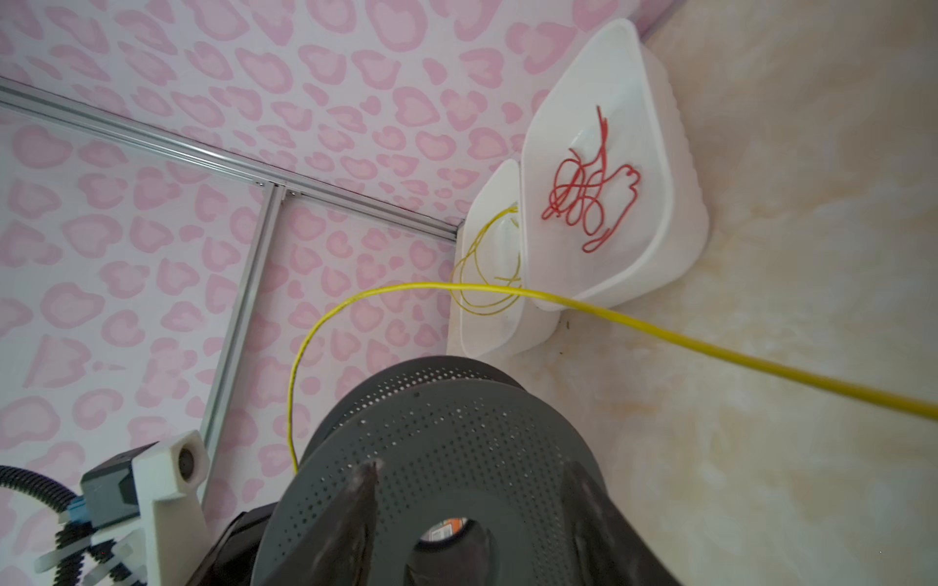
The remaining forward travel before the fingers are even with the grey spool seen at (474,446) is six centimetres.
